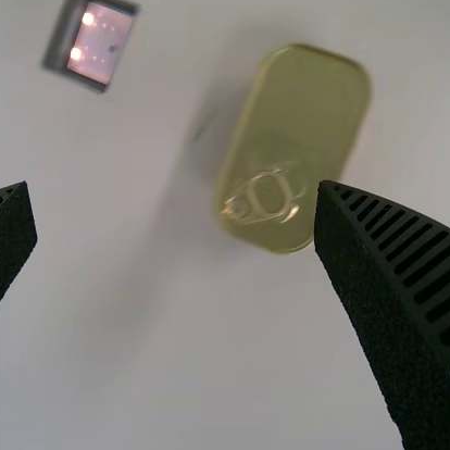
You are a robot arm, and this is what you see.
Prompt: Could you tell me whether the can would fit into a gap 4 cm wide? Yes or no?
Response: No.

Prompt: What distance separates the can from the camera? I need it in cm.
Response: 21 cm.

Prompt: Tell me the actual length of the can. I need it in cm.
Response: 10 cm.

